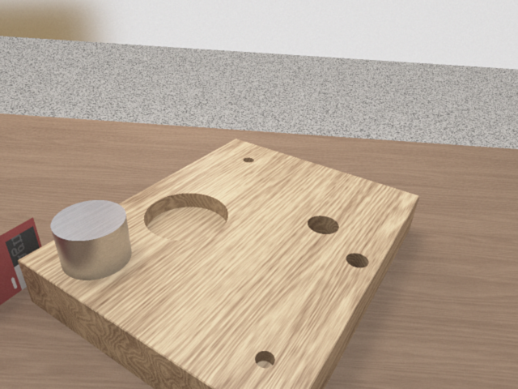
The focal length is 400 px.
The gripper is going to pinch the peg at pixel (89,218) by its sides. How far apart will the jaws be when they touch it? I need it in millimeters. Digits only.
37

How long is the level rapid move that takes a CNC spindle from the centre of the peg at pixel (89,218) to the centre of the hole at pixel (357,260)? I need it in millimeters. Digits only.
148

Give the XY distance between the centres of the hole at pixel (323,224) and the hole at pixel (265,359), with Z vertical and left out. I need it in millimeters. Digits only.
109

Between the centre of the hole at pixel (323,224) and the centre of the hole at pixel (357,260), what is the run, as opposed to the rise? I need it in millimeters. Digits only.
37

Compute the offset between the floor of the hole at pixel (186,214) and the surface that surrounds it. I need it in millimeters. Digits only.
12

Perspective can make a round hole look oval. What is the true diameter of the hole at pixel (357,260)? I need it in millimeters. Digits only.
13

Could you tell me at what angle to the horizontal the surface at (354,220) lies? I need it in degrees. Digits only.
0

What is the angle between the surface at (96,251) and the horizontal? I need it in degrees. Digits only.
90

